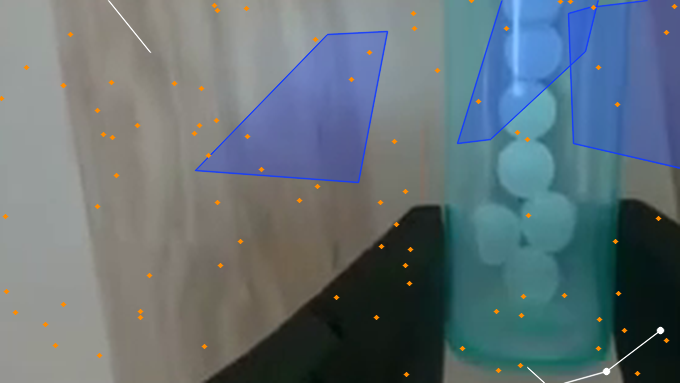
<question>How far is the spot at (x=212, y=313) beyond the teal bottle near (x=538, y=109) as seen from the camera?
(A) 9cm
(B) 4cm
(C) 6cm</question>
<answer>B</answer>
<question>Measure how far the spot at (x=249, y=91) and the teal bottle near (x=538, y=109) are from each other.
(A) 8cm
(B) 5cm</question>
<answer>B</answer>
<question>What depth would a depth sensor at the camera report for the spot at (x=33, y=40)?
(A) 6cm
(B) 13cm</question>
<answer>B</answer>
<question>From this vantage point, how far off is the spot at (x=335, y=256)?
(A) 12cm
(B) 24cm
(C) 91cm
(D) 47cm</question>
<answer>A</answer>
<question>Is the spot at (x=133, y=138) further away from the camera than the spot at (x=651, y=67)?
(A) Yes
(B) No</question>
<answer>A</answer>
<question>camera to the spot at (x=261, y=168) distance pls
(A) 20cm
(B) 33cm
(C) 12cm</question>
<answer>C</answer>
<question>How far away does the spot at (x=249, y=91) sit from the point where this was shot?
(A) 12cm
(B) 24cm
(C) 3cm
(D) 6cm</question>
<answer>A</answer>
